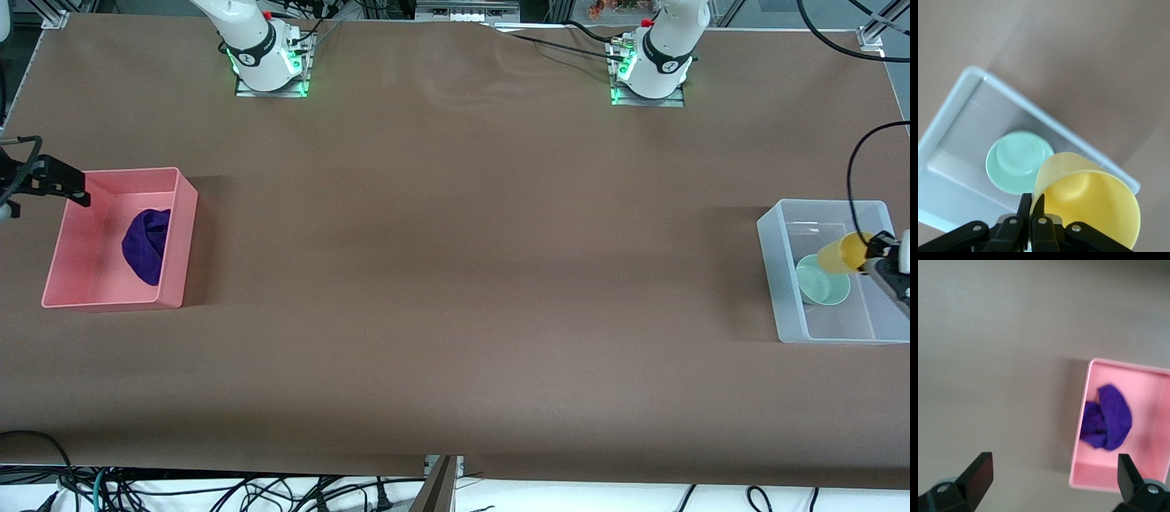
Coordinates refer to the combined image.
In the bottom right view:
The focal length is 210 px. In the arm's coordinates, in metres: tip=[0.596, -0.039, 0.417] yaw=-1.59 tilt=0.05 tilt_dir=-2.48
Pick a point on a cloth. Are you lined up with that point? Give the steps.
Cloth: pixel (1109, 416)
Where the gripper would land: (1061, 379)
Gap right in the image ~ 0.124 m
Gap up in the image ~ -0.094 m
Image right, in the arm's axes = (cos(yaw), sin(yaw)) = (cos(-1.59), sin(-1.59)) = (-0.019, -1.000)
Image up, in the arm's axes = (-sin(yaw), cos(yaw)) = (1.000, -0.019)
Move = gap right * image right + gap up * image up = 0.124 * (-0.019, -1.000) + (-0.094) * (1.000, -0.019) = (-0.096, -0.122) m
Target = tip + move = (0.596, -0.039) + (-0.096, -0.122) = (0.500, -0.161) m
Distance to move = sqrt((-0.096)**2 + (-0.122)**2) = 0.155 m
Lined up (within 0.02 m)? 0.155 >= 0.02, so no
